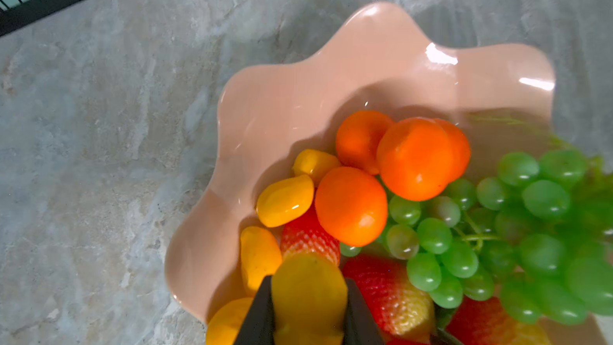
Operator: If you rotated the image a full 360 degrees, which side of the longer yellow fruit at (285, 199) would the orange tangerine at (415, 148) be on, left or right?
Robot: Right
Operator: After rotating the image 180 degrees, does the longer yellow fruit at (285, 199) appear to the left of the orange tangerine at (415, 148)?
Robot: No
